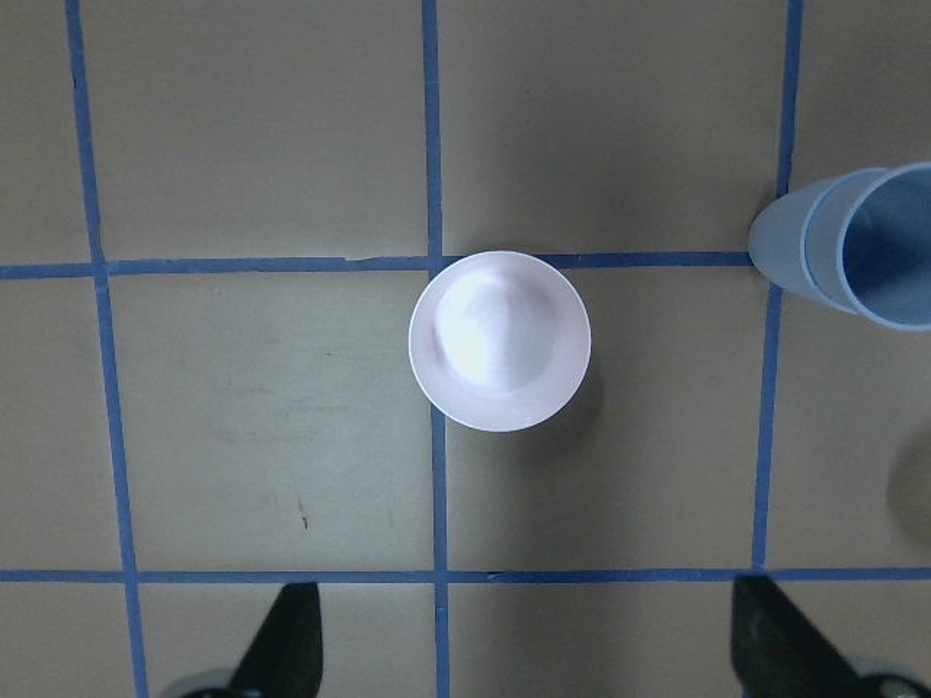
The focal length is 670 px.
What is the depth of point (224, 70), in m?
0.455
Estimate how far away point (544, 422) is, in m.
0.493
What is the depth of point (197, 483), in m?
0.505
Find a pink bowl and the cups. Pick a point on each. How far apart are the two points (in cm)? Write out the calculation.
Pink bowl: at (499, 339), depth ~ 48.1 cm
Cups: at (858, 249), depth ~ 43.1 cm
Difference in the image plane ~ 23.5 cm
Depth difference = 48.1 - 43.1 = 5.0 cm
Straight-line distance = sqrt(difference in the image plane**2 + depth difference**2) = sqrt(23.5**2 + 5.0**2) = 24.0 cm
